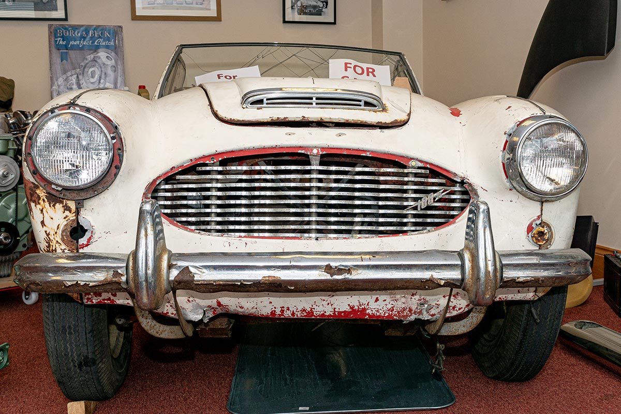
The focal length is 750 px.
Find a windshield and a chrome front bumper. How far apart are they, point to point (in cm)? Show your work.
Windshield: pixel (277, 63), depth ≈ 313.7 cm
Chrome front bumper: pixel (301, 269), depth ≈ 171.1 cm
Offset across the image ≈ 74.9 cm
Depth offset = 313.7 − 171.1 = 142.6 cm
Distance = √(offset across the image² + depth offset²) = √(74.9² + 142.6²) = 161.1 cm
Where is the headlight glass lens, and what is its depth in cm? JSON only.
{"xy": [72, 149], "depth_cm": 184.5}
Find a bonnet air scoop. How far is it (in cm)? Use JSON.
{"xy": [308, 102], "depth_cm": 206.2}
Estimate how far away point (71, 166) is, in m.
1.846
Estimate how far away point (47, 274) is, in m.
1.731
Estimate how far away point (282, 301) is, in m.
1.947
